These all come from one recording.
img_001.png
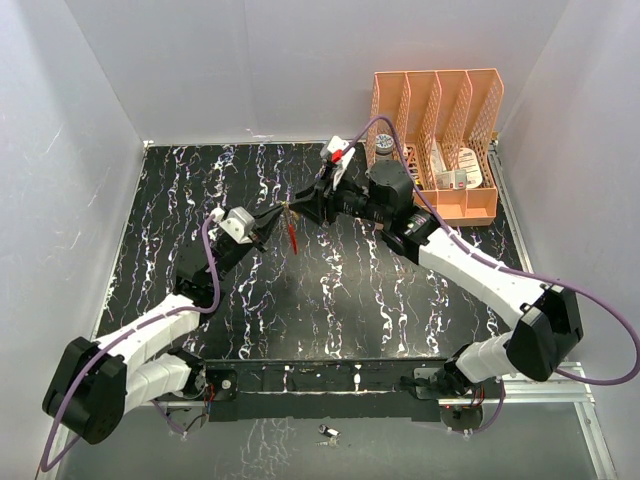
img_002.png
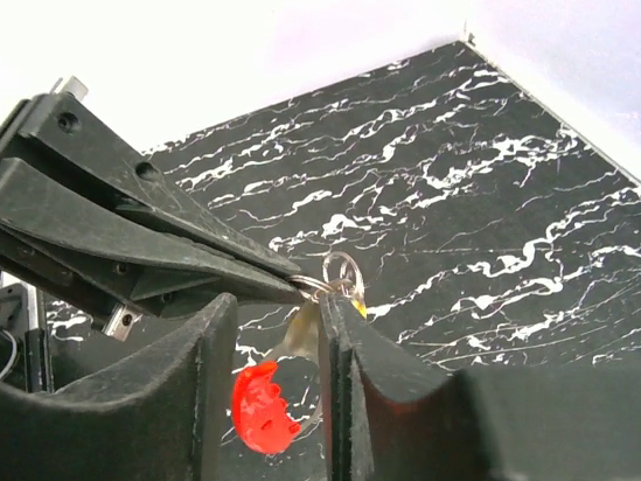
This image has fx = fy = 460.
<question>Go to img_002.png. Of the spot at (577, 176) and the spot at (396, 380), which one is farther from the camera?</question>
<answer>It's the spot at (577, 176).</answer>
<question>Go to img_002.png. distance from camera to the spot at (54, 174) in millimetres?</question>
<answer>About 171 millimeters from the camera.</answer>
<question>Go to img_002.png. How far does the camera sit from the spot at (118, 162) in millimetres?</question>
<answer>176 millimeters, roughly.</answer>
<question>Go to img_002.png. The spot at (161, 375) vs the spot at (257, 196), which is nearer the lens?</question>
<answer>The spot at (161, 375), it seems.</answer>
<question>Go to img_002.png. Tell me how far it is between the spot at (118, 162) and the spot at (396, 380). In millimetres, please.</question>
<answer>147 millimeters or so.</answer>
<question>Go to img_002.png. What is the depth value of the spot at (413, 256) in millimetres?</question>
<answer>It's 524 millimeters away.</answer>
